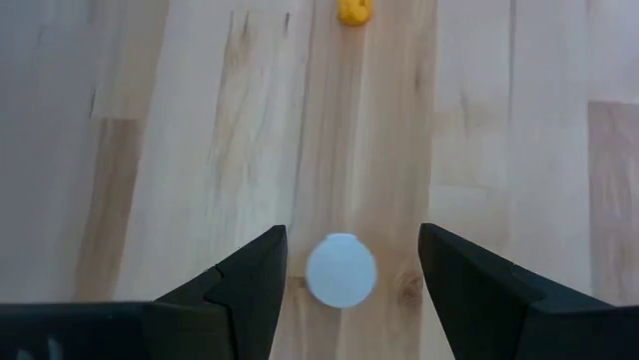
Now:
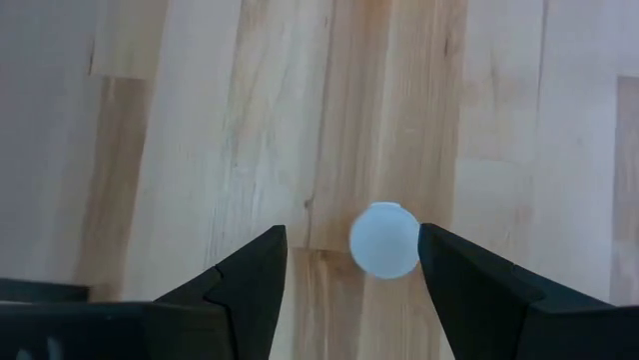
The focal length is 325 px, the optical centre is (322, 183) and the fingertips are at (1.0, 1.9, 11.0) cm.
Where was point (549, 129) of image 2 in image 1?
[521, 153]
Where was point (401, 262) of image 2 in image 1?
[355, 292]
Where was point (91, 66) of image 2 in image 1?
[92, 109]
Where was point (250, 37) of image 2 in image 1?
[233, 77]
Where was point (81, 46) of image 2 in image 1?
[83, 92]
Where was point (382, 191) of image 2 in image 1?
[356, 220]
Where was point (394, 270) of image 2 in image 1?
[349, 300]
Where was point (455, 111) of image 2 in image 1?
[427, 141]
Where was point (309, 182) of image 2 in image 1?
[287, 211]
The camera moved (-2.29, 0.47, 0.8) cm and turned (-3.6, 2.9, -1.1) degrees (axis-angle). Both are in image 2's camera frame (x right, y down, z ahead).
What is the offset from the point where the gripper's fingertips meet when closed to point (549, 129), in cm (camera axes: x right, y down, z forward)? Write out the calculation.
In image 1: (521, 153)
Lens distortion: small
With the camera's turn undone = (521, 153) rotated by (3.6, -2.9, 1.1) degrees = (501, 137)
Disparity in x = 501 - 549 = -48 px
Pixels from centre = 501 - 322 = 179 px
Depth = (focal length * move right - pixels from centre * move ahead) / disparity = (325 * (-2.29) - 179 * 0.8) / (-48) = (-744.25 - 143.2) / (-48) = -887.45 / (-48) = 18.5 cm
Right of the camera ≈ 13.1 cm
Down from the camera ≈ -3.1 cm
Offset = (right, down, depth) - fingertips = (13.1, -3.1, 18.5) - (1.0, 1.9, 11.0) = (12.1, -5.0, 7.5) cm
Between the fingers? no
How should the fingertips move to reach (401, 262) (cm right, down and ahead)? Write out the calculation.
In image 1: (355, 292)
Lens distortion: small
With the camera's turn undone = (355, 292) rotated by (3.6, -2.9, 1.1) degrees = (336, 270)
Disparity in x = 336 - 401 = -65 px
Pixels from centre = 336 - 322 = 14 px
Depth = (focal length * move right - pixels from centre * move ahead) / disparity = (325 * (-2.29) - 14 * 0.8) / (-65) = (-744.25 - 11.2) / (-65) = -755.45 / (-65) = 11.6 cm
Right of the camera = (x - centre x) * depth / focal length = (401 - 322) * 11.6 / 325 = 2.8 cm
Down from the camera = (y - centre y) * depth / focal length = (262 - 183) * 11.6 / 325 = 2.8 cm
Offset = (right, down, depth) - fingertips = (2.8, 2.8, 11.6) - (1.0, 1.9, 11.0) = (1.8, 0.9, 0.6) cm
Between the fingers? maybe
